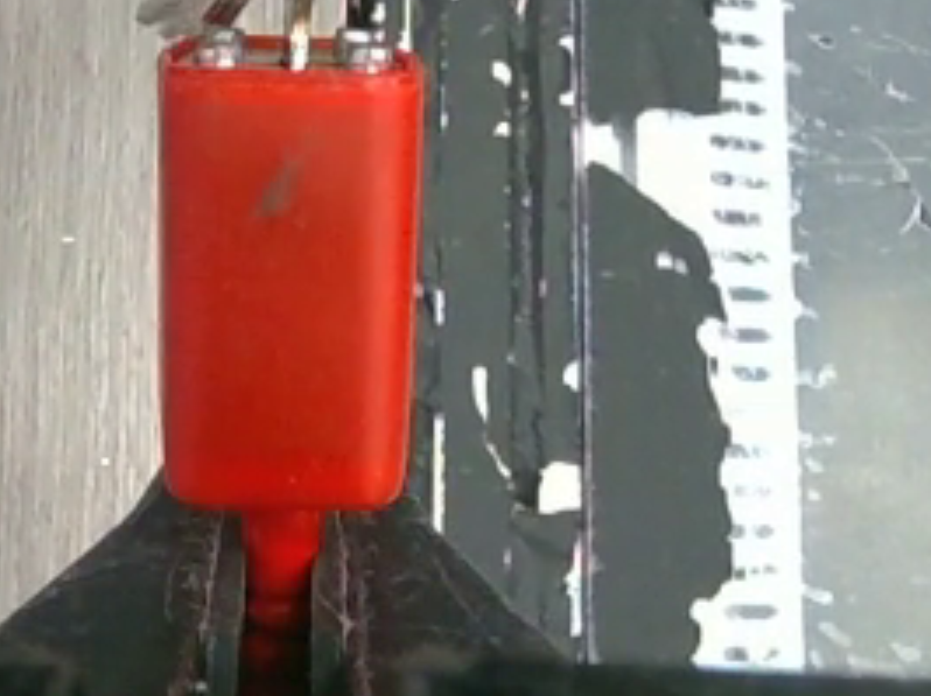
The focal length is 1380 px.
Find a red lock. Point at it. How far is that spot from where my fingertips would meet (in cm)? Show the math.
Where the fingertips would meet: pixel (270, 436), depth ≈ 14.9 cm
Red lock: pixel (285, 166), depth ≈ 9.0 cm
Ahead = object depth − fingertip depth = 9.0 − 14.9 = -5.9 cm
Right of the fingertips ≈ 0.2 cm
Down from the fingertips ≈ -2.4 cm
Total distance = √(ahead² + right² + down²) = √((-5.9)² + 0.2² + (-2.4)²) = 6.4 cm
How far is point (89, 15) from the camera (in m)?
0.351
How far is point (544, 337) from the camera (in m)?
0.371
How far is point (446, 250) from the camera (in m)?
0.368
